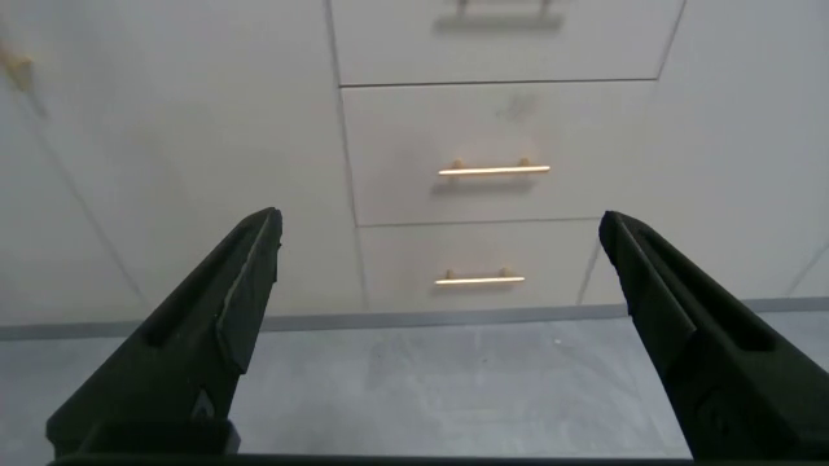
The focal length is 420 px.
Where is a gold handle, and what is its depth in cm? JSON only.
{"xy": [525, 167], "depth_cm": 61.9}
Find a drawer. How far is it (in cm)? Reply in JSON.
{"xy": [409, 40], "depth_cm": 49.9}
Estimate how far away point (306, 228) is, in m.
0.677
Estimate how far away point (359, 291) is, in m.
0.785
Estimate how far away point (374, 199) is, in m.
0.646
